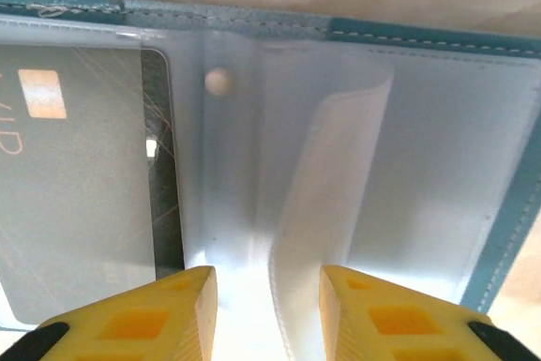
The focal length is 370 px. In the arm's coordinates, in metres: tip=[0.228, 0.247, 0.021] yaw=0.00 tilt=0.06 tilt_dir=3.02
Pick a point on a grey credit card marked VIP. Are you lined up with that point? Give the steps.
Grey credit card marked VIP: pixel (51, 187)
Spot straight below the gripper: (270, 254)
Gap right in the picture ~ -0.057 m
Gap up in the picture ~ 0.021 m
Picture right, in the arm's axes = (cos(yaw), sin(yaw)) = (cos(0.00), sin(0.00)) = (1.000, 0.000)
Picture up, in the arm's axes = (-sin(yaw), cos(yaw)) = (0.000, 1.000)
Move = gap right * picture right + gap up * picture up = -0.057 * (1.000, 0.000) + 0.021 * (0.000, 1.000) = (-0.057, 0.021) m
Goal = tip + move = (0.228, 0.247) + (-0.057, 0.021) = (0.171, 0.268) m
Length of the move = sqrt((-0.057)**2 + 0.021**2) = 0.061 m
Lined up (within 0.02 m)? 0.061 >= 0.02, so no
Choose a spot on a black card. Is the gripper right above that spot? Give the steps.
Black card: pixel (160, 158)
Spot straight below the gripper: (270, 254)
Gap right in the picture ~ -0.027 m
Gap up in the picture ~ 0.029 m
Picture right, in the arm's axes = (cos(yaw), sin(yaw)) = (cos(0.00), sin(0.00)) = (1.000, 0.000)
Picture up, in the arm's axes = (-sin(yaw), cos(yaw)) = (0.000, 1.000)
Move = gap right * picture right + gap up * picture up = -0.027 * (1.000, 0.000) + 0.029 * (0.000, 1.000) = (-0.027, 0.029) m
Goal = tip + move = (0.228, 0.247) + (-0.027, 0.029) = (0.201, 0.276) m
Length of the move = sqrt((-0.027)**2 + 0.029**2) = 0.040 m
Lined up (within 0.02 m)? 0.040 >= 0.02, so no
